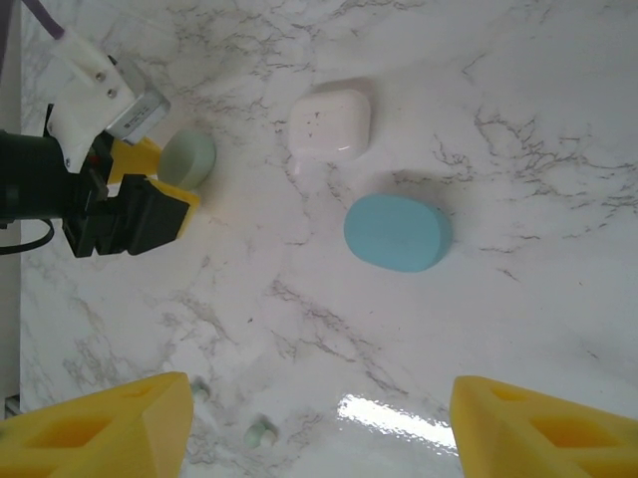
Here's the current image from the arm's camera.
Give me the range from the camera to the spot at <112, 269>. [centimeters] about 44.8 centimeters
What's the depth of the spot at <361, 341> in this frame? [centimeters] about 25.6 centimeters
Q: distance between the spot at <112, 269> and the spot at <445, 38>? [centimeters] about 41.0 centimeters
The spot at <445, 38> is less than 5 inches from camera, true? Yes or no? no
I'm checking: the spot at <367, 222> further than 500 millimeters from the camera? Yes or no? no
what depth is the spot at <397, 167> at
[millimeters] about 240 millimeters
